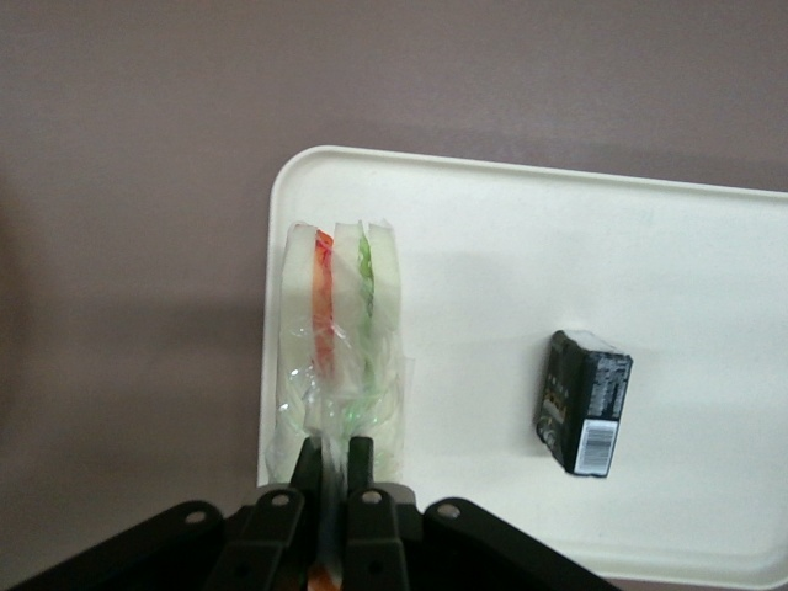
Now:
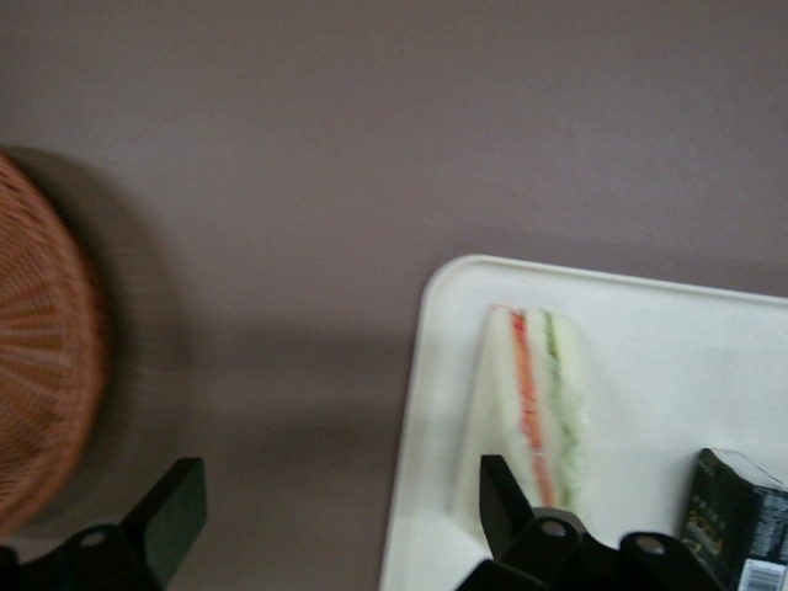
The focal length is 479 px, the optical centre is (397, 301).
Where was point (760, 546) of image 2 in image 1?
[595, 406]
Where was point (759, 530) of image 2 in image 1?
[594, 391]
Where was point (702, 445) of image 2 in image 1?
[556, 327]
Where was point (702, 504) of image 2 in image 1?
[553, 380]
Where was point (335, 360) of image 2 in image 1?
[185, 271]
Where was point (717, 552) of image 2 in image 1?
[562, 420]
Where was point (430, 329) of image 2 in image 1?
[280, 229]
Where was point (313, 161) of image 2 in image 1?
[136, 48]
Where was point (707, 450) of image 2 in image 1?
[560, 331]
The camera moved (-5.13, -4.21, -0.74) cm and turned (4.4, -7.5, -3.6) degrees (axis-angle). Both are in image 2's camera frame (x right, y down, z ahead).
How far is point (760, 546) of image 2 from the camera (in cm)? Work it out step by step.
Match in image 1: (595, 406)
Lens distortion: small
With the camera's turn undone = (595, 406) rotated by (-4.4, 7.5, 3.6) degrees = (669, 469)
Parallax in x = 669 - 760 = -91 px
Pixels from centre = 669 - 397 = 272 px
Depth = (focal length * move right - pixels from centre * move ahead) / parallax = (479 * (-5.13) - 272 * (-0.74)) / (-91) = (-2457.27 - (-201.28)) / (-91) = -2255.99 / (-91) = 24.8 cm
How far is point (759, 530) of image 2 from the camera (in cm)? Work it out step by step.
Match in image 1: (594, 391)
Lens distortion: small
With the camera's turn undone = (594, 391) rotated by (-4.4, 7.5, 3.6) degrees = (669, 453)
Parallax in x = 669 - 759 = -90 px
Pixels from centre = 669 - 397 = 272 px
Depth = (focal length * move right - pixels from centre * move ahead) / parallax = (479 * (-5.13) - 272 * (-0.74)) / (-90) = (-2457.27 - (-201.28)) / (-90) = -2255.99 / (-90) = 25.1 cm
